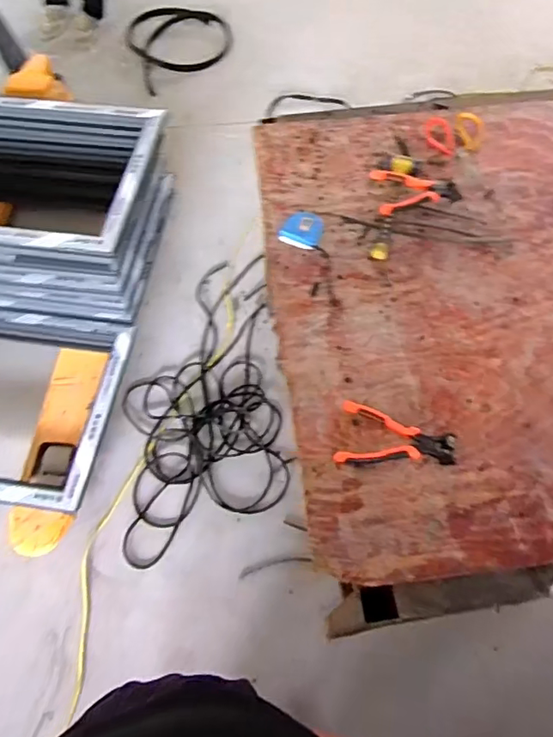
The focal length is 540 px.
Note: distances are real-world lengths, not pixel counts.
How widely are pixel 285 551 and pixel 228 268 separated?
0.955 metres

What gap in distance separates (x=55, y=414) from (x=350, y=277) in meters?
0.994

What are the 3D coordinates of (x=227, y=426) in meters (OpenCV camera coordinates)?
(-0.142, 0.168, 1.598)

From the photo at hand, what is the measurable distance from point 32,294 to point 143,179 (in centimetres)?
45.1

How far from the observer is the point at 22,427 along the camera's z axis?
5.521 ft

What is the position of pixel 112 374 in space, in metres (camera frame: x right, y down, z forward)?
(-0.457, 0.014, 1.514)

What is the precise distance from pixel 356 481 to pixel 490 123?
863 mm

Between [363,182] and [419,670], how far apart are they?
1093 mm

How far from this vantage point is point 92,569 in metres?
1.383

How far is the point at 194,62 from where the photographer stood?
2.507m

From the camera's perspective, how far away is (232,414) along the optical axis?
1618 millimetres

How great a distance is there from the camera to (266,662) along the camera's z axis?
1.323 metres

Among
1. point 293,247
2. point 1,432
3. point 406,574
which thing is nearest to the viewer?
point 406,574

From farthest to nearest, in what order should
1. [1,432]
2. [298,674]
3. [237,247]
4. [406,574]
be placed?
[237,247] > [1,432] > [298,674] > [406,574]

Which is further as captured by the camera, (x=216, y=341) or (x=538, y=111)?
(x=216, y=341)

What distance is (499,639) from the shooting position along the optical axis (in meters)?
1.318

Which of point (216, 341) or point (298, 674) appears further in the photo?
point (216, 341)

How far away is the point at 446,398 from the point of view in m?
0.835

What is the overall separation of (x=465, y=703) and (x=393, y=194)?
1138mm

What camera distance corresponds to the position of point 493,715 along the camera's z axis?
1263 millimetres

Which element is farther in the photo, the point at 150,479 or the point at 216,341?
the point at 216,341

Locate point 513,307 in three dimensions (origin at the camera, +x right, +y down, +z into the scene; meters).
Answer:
(0.405, -0.104, 0.916)

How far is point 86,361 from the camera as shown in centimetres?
157.1
